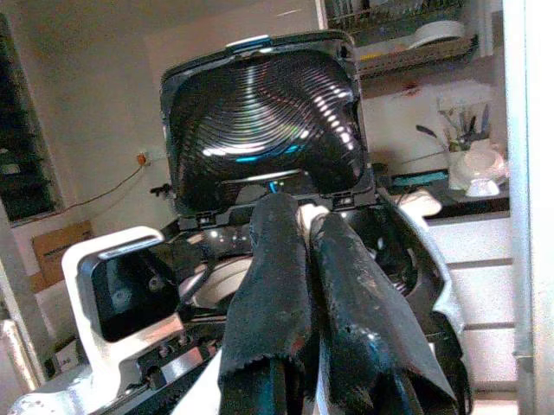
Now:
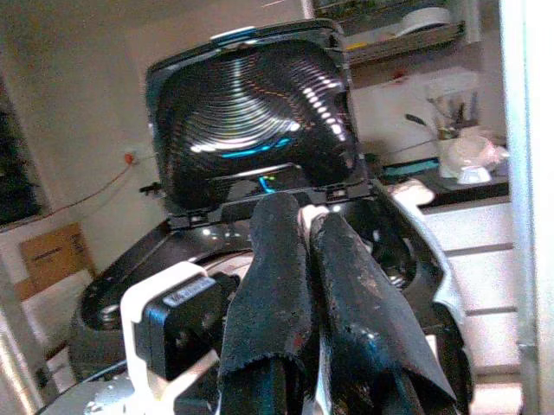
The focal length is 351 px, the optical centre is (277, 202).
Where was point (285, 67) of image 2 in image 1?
[297, 76]
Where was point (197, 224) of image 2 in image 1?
[205, 226]
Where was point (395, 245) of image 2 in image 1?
[398, 254]
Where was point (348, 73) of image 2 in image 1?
[359, 83]
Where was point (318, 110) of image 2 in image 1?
[328, 118]
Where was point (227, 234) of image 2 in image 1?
[234, 237]
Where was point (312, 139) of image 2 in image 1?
[320, 147]
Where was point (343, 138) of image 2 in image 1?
[351, 147]
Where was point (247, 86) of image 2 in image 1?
[259, 93]
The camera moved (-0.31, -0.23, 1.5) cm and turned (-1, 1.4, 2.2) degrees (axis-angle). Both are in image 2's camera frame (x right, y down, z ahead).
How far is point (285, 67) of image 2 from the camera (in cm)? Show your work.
In image 1: (297, 76)
Lens distortion: small
Corrected for the turn = (297, 76) rotated by (1, -1.4, -2.2) degrees = (284, 69)
Parallax in y = 69 − 67 = 2 px, too small to triangulate
Estimated depth ≈ 72.6 cm
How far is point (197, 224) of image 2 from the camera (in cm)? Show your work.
In image 1: (205, 226)
Lens distortion: small
Corrected for the turn = (205, 226) rotated by (1, -1.4, -2.2) degrees = (197, 223)
Parallax in y = 223 − 224 = -1 px, too small to triangulate
Estimated depth ≈ 87.6 cm
